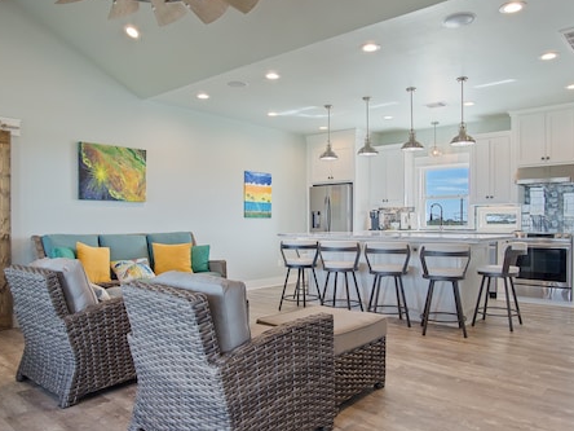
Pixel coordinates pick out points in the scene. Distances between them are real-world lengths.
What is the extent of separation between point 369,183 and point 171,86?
3836mm

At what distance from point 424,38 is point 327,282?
10.1 ft

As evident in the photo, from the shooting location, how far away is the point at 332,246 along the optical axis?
5.05 m

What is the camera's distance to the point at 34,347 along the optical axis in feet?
9.86

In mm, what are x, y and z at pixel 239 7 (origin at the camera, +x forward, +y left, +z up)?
(2864, 290, 1307)

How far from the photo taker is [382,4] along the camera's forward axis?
343 centimetres

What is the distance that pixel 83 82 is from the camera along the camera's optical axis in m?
5.47

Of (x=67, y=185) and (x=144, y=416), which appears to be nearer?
(x=144, y=416)

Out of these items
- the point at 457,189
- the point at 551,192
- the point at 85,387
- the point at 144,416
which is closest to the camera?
the point at 144,416

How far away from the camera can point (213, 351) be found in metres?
1.81

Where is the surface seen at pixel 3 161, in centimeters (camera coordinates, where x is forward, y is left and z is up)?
(481, 295, 56)

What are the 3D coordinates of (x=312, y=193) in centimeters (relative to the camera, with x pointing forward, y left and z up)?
(813, -48, 40)

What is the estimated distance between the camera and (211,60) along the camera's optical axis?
15.7 feet

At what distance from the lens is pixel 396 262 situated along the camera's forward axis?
16.6 ft

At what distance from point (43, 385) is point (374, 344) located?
7.14 feet

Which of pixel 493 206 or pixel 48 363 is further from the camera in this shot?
pixel 493 206

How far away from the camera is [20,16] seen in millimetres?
5005

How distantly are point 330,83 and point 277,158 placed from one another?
9.18ft

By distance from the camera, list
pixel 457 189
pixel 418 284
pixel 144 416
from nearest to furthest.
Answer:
1. pixel 144 416
2. pixel 418 284
3. pixel 457 189

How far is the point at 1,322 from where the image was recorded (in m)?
4.74

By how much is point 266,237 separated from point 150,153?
243 cm

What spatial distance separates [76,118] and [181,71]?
1.39m

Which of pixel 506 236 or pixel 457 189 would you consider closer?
pixel 506 236
